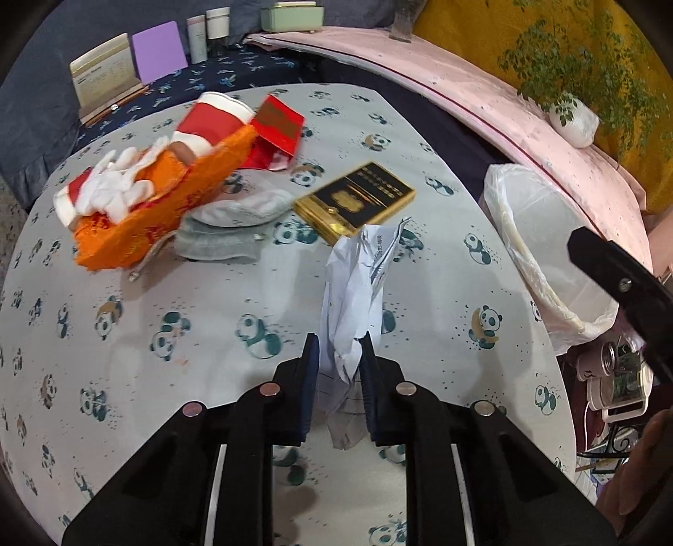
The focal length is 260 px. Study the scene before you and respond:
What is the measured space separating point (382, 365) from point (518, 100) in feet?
2.833

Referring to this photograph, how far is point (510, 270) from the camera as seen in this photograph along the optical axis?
0.196 m

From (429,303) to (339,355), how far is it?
97 mm

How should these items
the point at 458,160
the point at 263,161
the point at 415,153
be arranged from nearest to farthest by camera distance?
the point at 263,161
the point at 415,153
the point at 458,160

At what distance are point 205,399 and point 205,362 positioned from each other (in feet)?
0.077

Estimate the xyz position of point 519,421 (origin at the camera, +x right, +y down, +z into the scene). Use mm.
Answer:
(135, 110, 133)

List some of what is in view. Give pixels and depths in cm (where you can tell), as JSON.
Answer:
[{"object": "white glove", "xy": [113, 184]}, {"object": "table", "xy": [210, 318], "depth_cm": 15.4}, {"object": "orange wrapper", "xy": [160, 210], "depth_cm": 13.1}, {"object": "crumpled paper", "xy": [358, 285], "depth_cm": 11.0}, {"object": "gold box", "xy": [355, 202], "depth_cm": 19.6}]

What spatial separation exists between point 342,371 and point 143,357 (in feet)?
0.455

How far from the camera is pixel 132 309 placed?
0.148 meters

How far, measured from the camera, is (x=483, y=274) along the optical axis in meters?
0.191

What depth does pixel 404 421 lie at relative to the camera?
0.219 ft

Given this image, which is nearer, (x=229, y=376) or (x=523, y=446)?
(x=523, y=446)

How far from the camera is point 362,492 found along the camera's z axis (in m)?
0.110

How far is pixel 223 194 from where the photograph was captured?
8.21 inches

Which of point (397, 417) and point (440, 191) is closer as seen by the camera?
point (397, 417)

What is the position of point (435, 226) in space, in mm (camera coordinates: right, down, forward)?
(85, -41, 211)

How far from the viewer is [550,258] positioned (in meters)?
0.336

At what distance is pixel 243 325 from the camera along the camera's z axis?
0.155 metres
